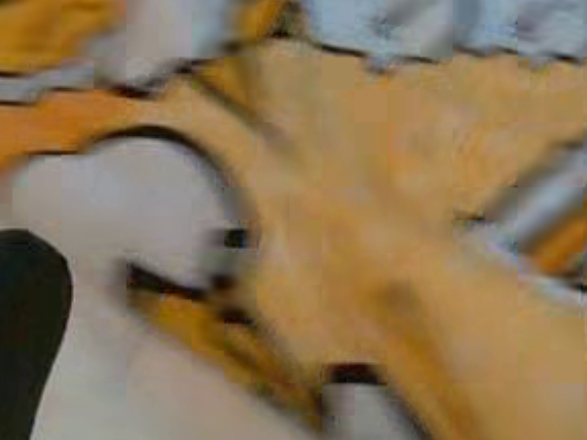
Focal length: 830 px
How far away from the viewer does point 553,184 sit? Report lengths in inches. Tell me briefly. Measured from the camera, point 553,184 is 13.1 inches away.
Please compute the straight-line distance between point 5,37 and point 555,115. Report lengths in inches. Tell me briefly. Point 5,37 and point 555,115 sit about 10.8 inches from each other.
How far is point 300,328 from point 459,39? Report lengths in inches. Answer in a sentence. A straight line from point 300,328 to point 459,39 would be 8.5 inches long.
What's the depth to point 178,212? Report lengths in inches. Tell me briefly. The depth of point 178,212 is 11.1 inches.
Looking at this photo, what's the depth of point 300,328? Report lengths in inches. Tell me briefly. The depth at point 300,328 is 9.6 inches.
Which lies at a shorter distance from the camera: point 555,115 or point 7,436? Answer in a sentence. Comparing how far point 555,115 and point 7,436 are from the camera, the nearer is point 7,436.
